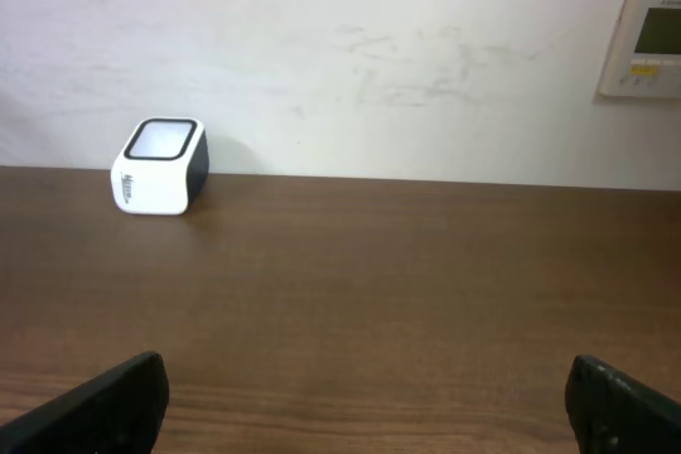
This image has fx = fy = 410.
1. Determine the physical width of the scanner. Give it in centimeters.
11.8
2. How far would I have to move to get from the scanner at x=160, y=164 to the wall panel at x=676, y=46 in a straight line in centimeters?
68.6
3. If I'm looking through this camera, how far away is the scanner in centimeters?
48.7
